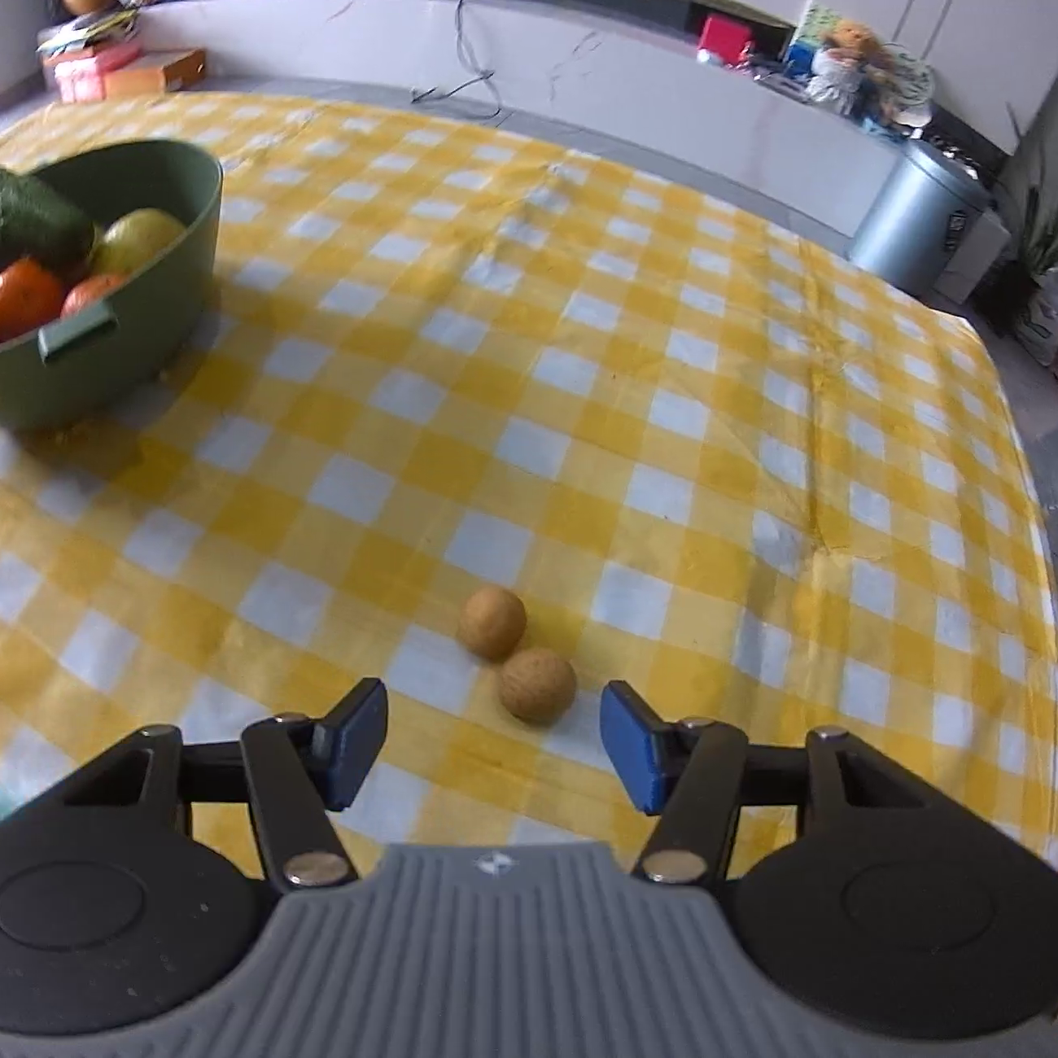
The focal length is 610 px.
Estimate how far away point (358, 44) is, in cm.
126.9
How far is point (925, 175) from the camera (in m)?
0.931
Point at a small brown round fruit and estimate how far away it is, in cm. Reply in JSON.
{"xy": [490, 626], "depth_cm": 21.5}
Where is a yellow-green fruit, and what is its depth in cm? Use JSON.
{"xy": [142, 233], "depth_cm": 23.1}
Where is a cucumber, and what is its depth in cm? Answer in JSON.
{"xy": [24, 211], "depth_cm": 19.6}
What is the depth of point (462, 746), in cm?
21.0
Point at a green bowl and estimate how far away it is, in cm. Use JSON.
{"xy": [74, 365], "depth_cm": 20.0}
